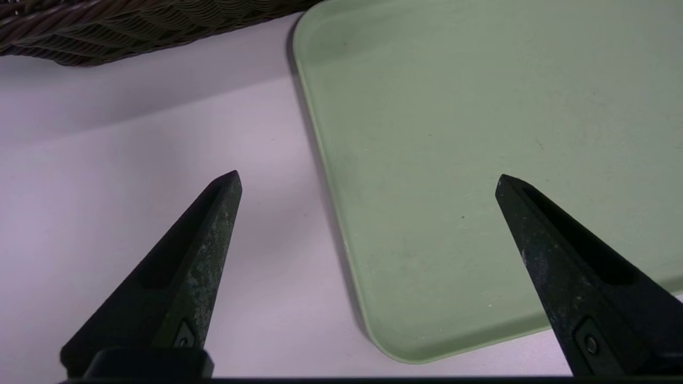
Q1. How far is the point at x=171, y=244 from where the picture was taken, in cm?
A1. Its depth is about 8.5 centimeters.

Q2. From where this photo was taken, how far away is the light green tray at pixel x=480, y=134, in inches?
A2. I'd estimate 10.0 inches.

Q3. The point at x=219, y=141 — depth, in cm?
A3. The camera is 26.0 centimeters from the point at x=219, y=141.

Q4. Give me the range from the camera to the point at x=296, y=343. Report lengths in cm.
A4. The camera is 24.4 centimeters from the point at x=296, y=343.

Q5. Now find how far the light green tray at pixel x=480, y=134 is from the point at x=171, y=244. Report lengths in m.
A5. About 0.231 meters, straight-line.

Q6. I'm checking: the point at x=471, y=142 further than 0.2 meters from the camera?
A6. Yes.

